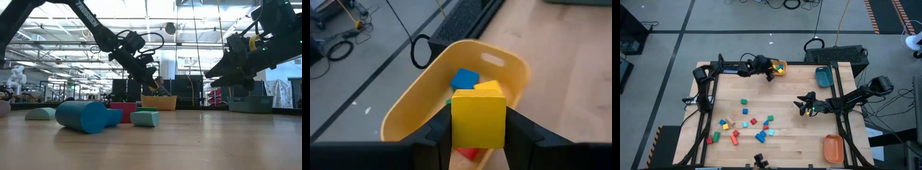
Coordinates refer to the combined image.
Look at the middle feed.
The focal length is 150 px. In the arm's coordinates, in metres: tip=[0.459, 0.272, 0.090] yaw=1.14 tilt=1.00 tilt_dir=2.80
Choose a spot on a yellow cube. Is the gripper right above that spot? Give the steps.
Yellow cube: at (478, 119)
Going straight down, the gripper lands at: (476, 113)
Gap right in the image ≈ 0.002 m
Gap up in the image ≈ -0.014 m
Image right, in the arm's axes = (cos(yaw), sin(yaw)) = (cos(1.14), sin(1.14)) = (0.418, 0.909)
Image up, in the arm's axes = (-sin(yaw), cos(yaw)) = (-0.909, 0.418)
Move = gap right · image right + gap up · image up = 0.002 · (0.418, 0.909) + (-0.014) · (-0.909, 0.418) = (0.014, -0.004) m
Goal = tip + move = (0.459, 0.272) + (0.014, -0.004) = (0.473, 0.268) m
Length of the move = √(0.014² + (-0.004)²) = 0.015 m
Lined up (within 0.02 m)? 0.015 < 0.02, so yes
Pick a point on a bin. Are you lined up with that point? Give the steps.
Bin: at (465, 61)
Going straight down, the gripper lands at: (476, 113)
Gap right in the image ≈ -0.011 m
Gap up in the image ≈ 0.102 m
Image right, in the arm's axes = (cos(yaw), sin(yaw)) = (cos(1.14), sin(1.14)) = (0.418, 0.909)
Image up, in the arm's axes = (-sin(yaw), cos(yaw)) = (-0.909, 0.418)
Move = gap right · image right + gap up · image up = -0.011 · (0.418, 0.909) + 0.102 · (-0.909, 0.418) = (-0.097, 0.033) m
Goal = tip + move = (0.459, 0.272) + (-0.097, 0.033) = (0.362, 0.305) m
Length of the move = √((-0.097)² + 0.033²) = 0.102 m
Lined up (within 0.02 m)? 0.102 ≥ 0.02, so no
